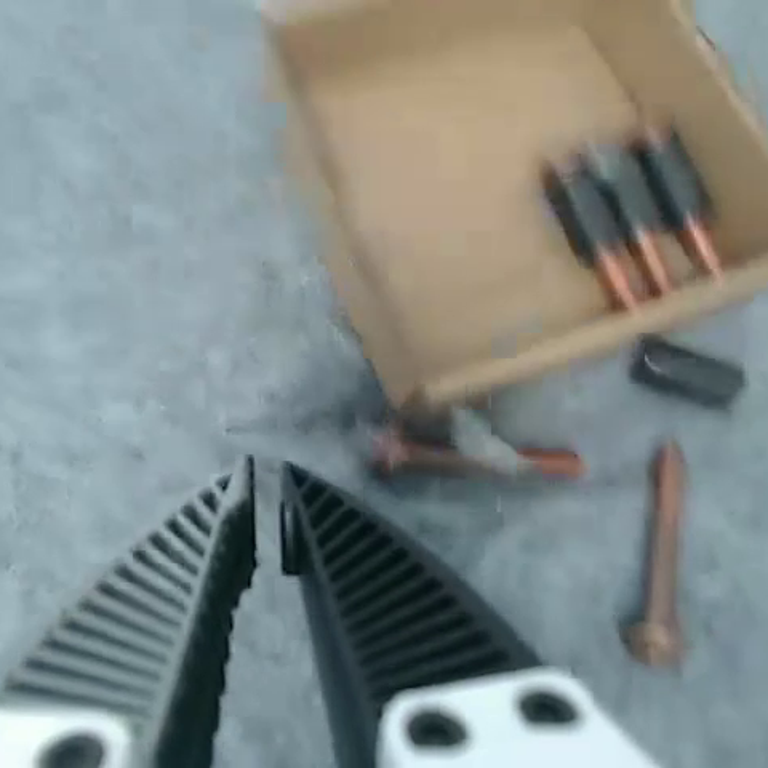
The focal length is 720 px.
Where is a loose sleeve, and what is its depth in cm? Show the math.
Position in the image: (688, 373)
Edge pixels: (632, 355), (739, 393)
Size in the image = √((739 − 632)² + (393 − 355)²) = 114 px
Actual size ≈ 3.8 cm
Distance = focal length × actual size ÷ size in the image = 720 × 3.8 ÷ 114 = 24.0 cm
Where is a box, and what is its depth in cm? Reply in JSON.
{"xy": [466, 192], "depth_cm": 27.5}
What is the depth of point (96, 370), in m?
0.250
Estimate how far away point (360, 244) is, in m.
0.266
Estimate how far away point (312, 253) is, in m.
0.266
